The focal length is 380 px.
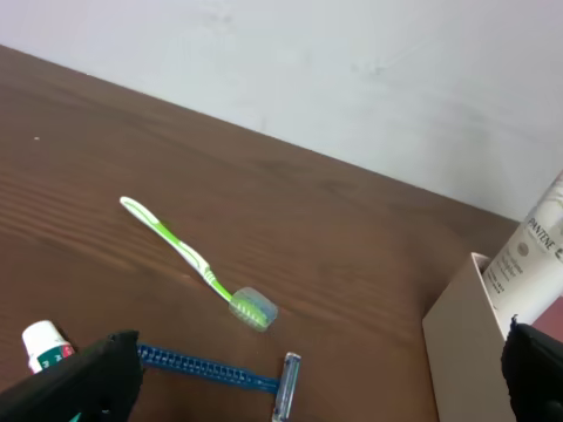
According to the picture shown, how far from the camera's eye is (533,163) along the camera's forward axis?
0.568 meters

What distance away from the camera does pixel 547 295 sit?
24.0cm

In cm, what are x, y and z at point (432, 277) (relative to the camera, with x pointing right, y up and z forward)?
(17.1, -7.5, 41.8)

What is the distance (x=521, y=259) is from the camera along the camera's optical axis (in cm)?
24.9

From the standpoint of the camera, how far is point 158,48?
0.561 metres

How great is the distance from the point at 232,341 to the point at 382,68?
426mm

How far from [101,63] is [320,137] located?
343 mm

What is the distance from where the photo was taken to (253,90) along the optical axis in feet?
1.881

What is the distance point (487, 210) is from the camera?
0.621 meters

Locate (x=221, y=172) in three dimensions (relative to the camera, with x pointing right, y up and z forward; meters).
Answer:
(-0.072, 0.046, 0.472)

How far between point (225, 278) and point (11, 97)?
14.09 inches

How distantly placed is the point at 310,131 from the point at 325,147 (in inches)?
1.36

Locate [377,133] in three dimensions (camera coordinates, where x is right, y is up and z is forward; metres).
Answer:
(0.149, 0.121, 0.579)

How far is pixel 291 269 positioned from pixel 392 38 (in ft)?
1.159

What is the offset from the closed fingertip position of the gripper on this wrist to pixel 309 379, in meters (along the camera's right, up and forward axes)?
(0.013, -0.088, 0.179)

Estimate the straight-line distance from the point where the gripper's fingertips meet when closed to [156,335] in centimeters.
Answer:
20.6

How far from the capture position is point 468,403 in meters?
0.245

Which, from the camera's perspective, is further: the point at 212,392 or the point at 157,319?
the point at 157,319

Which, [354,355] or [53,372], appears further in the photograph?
[354,355]

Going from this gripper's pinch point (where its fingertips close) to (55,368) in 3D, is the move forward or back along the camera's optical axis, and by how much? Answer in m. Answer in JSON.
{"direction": "back", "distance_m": 0.020}

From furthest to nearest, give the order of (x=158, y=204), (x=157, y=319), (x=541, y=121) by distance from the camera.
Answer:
1. (x=541, y=121)
2. (x=158, y=204)
3. (x=157, y=319)

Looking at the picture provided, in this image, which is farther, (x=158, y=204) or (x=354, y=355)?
(x=158, y=204)

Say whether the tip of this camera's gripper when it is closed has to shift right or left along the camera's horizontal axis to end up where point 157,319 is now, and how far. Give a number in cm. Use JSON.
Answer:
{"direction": "left", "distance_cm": 9.6}

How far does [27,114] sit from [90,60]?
0.568ft

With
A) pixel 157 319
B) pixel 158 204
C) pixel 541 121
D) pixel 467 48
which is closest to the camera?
pixel 157 319

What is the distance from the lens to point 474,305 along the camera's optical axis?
0.272m

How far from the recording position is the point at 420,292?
39.0 centimetres
